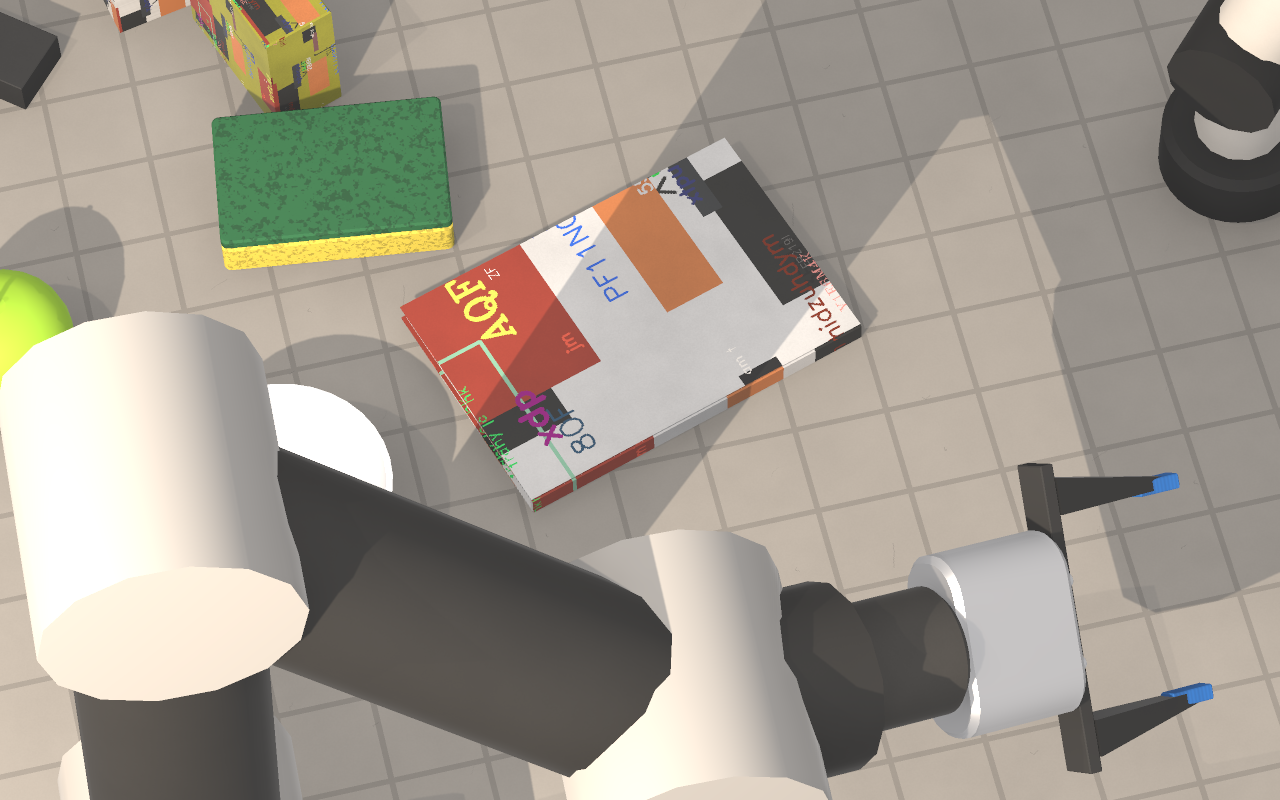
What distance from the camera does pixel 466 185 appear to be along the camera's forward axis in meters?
2.551

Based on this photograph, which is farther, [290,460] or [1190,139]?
[1190,139]

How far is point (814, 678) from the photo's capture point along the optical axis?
6.853 ft

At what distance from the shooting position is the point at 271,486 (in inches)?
77.48

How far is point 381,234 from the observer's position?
2.516m

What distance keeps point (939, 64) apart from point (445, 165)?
0.246m

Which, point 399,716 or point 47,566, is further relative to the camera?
point 399,716

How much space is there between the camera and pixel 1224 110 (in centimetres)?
246.0

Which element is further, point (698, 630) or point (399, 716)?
point (399, 716)

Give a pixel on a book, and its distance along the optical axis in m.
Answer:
(630,323), 2.499 m

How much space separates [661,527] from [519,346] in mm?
112

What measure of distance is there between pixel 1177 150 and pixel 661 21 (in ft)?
0.860

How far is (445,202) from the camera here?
2.516m

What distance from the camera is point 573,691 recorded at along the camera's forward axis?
6.687 feet

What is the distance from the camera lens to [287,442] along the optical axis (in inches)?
97.19

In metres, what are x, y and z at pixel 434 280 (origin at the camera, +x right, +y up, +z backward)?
(-0.096, 0.056, -2.525)

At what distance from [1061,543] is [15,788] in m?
0.514

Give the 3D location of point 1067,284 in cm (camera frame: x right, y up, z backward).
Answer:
(19.9, 5.4, -251.7)
